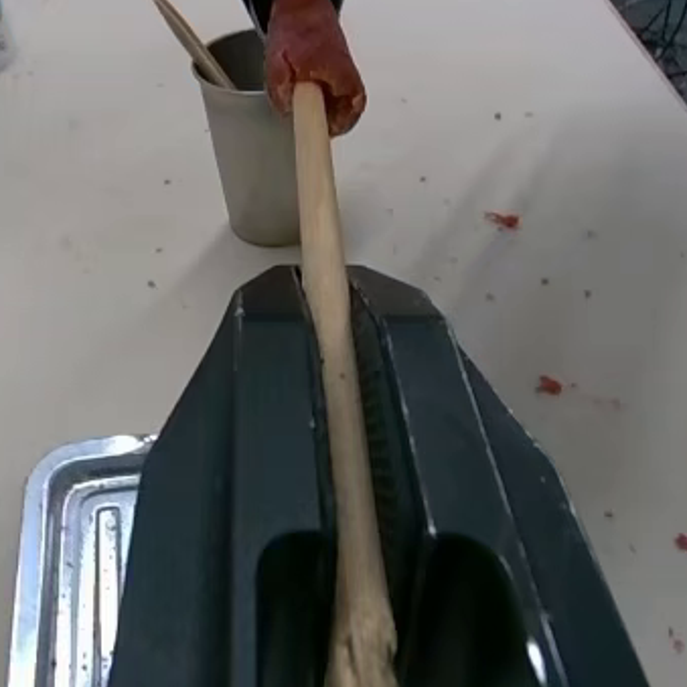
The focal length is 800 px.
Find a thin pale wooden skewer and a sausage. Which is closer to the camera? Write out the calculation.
Thin pale wooden skewer: pixel (179, 27), depth ~ 33.0 cm
Sausage: pixel (307, 49), depth ~ 12.9 cm
Depths: 12.9 < 33.0
Closer: sausage
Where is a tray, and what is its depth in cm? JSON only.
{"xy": [82, 493], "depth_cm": 25.9}
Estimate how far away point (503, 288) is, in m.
0.326
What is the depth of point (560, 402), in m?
0.277
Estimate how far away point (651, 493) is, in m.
0.245
